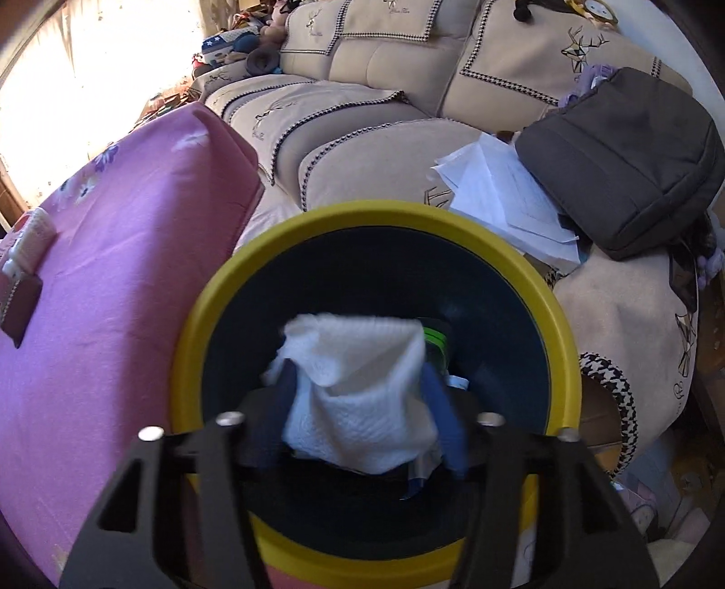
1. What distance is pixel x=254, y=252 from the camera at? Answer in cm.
17.3 cm
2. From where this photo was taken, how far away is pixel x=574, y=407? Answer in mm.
106 mm
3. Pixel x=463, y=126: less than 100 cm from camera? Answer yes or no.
yes
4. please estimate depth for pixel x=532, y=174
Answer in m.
0.402 m
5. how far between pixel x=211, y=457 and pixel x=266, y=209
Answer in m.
0.910 m
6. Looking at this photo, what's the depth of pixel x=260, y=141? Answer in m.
0.790 m
